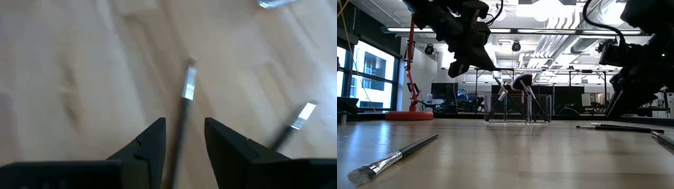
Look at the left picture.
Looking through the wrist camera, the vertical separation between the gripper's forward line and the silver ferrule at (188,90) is 0.009 metres up.
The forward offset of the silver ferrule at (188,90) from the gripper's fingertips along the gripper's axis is 0.040 metres.
